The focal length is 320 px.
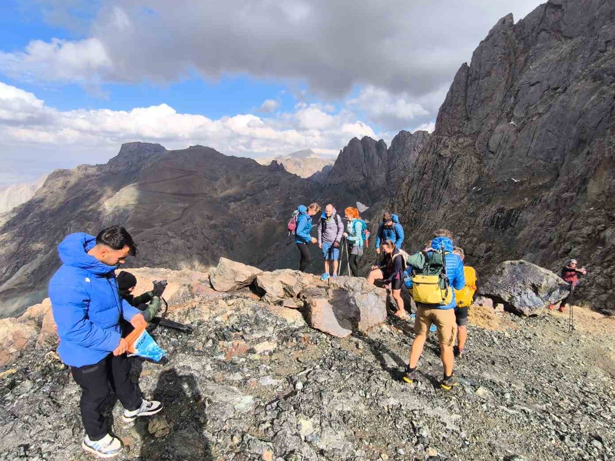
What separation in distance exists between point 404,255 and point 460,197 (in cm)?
4429

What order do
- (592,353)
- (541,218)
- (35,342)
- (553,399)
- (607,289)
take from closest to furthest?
(553,399) → (35,342) → (592,353) → (607,289) → (541,218)

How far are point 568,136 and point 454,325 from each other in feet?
140

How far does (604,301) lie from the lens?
1768 centimetres

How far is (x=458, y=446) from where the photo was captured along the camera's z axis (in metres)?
4.50

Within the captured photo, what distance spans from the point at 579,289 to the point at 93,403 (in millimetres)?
23826

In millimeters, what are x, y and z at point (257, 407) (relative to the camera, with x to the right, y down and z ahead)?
(-786, 2762, 5042)

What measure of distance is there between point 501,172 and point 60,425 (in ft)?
163

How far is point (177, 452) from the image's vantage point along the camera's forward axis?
4.12 m

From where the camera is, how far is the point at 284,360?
6.44 metres

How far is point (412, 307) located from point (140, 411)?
719 centimetres

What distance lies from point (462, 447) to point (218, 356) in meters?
4.41

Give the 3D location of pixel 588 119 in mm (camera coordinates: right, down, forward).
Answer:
(29518, -11689, 34088)

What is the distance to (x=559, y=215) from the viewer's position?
29.2 m

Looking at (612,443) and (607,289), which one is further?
(607,289)

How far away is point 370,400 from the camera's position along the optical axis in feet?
17.4

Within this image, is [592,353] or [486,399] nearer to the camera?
[486,399]

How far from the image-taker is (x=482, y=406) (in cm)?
536

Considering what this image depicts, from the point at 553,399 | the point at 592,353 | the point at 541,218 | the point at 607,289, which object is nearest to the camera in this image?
the point at 553,399

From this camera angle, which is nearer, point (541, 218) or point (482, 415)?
point (482, 415)

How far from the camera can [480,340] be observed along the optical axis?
27.1 ft

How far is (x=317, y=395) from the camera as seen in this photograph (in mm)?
5328

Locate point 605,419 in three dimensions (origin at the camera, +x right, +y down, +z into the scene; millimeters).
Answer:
(5117, 3253, 5603)
